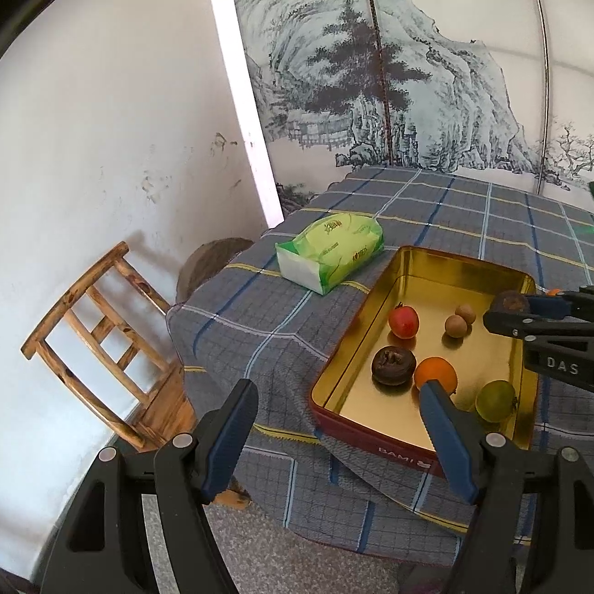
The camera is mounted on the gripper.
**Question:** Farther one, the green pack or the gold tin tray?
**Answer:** green pack

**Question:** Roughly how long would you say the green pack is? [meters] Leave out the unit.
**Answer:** 0.155

